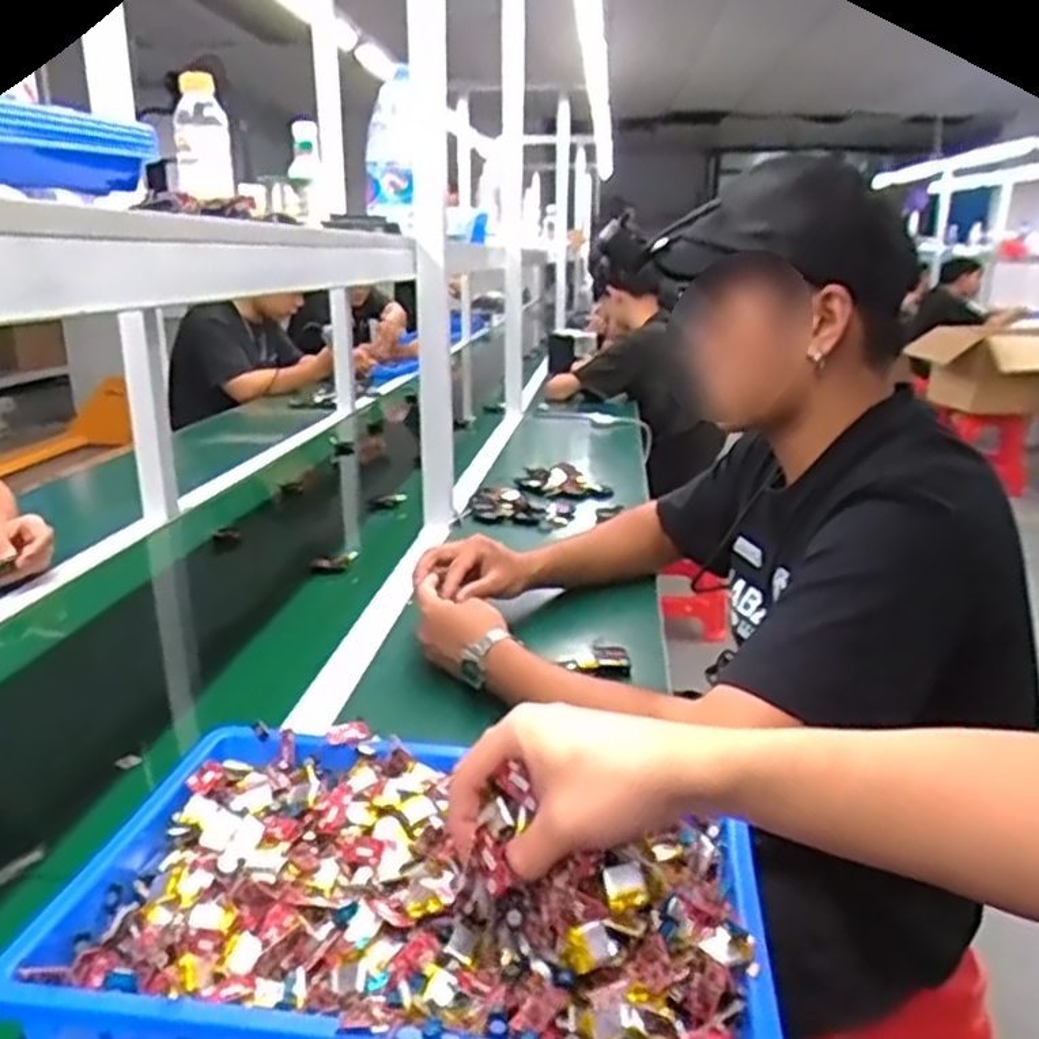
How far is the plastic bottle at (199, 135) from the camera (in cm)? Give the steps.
Endpoints: (197, 71), (207, 201)
Physical size: about 16.9 cm
Size in pixels = sqrt((207 - 197)^2 + (201 - 71)^2) = 130 px
Focal length: about 890 px
Depth = focal length * physical size / size in pixels = 890 * 16.9 / 130 = 115.7 cm
